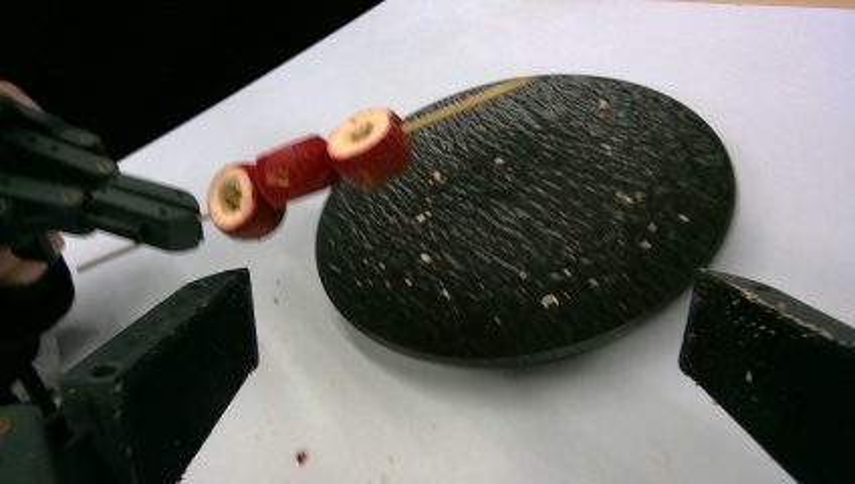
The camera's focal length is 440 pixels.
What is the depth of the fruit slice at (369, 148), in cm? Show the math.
Actual span ~ 2.8 cm
Edge pixels: (331, 163), (405, 135)
Apparent span = sqrt((405 - 331)**2 + (163 - 135)**2) = 79 px
Depth = focal length * actual span / apparent span = 440 * 2.8 / 79 = 15.6 cm
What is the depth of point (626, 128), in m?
0.239
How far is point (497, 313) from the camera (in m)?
0.187
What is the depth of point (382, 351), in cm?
21.0
